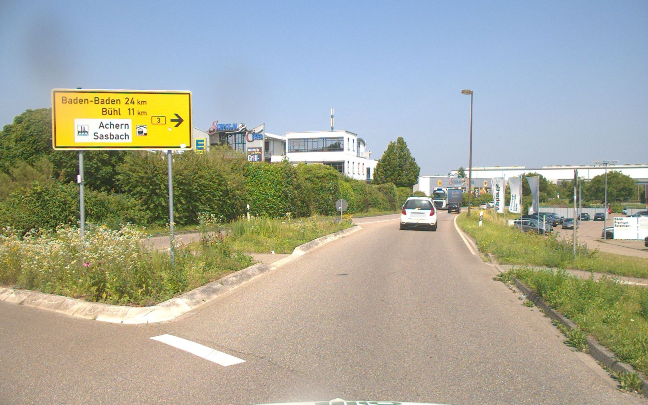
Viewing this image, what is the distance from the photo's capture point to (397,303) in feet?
26.2

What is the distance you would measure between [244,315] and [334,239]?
1130 cm

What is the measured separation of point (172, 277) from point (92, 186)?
17.9 meters

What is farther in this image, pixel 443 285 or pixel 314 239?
pixel 314 239

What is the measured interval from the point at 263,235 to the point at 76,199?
29.9 feet

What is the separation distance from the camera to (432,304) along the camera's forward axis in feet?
26.1

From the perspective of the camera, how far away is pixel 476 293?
8802 mm

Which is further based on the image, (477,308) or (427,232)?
(427,232)

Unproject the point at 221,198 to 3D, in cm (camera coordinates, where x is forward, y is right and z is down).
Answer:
(2824, -560, -1)

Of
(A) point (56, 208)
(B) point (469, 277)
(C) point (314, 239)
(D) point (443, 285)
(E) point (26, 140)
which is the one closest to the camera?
(D) point (443, 285)

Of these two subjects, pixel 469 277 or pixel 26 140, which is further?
pixel 26 140

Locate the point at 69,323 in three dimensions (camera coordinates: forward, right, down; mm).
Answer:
(6890, -3291, 1503)

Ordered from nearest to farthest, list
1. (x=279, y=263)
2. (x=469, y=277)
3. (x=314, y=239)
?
(x=469, y=277) < (x=279, y=263) < (x=314, y=239)

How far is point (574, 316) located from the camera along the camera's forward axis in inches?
262

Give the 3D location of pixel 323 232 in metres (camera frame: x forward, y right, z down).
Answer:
(19.53, -0.22, 1.14)

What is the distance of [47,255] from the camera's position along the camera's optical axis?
9.96 metres

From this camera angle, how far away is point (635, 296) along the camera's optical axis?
296 inches

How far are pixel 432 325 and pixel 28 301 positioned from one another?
20.2ft

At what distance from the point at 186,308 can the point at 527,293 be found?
5.40 metres

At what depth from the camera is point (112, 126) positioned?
34.6 ft

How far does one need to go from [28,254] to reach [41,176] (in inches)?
524

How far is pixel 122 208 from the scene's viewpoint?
23.1m

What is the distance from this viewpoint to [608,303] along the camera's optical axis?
7.13 metres
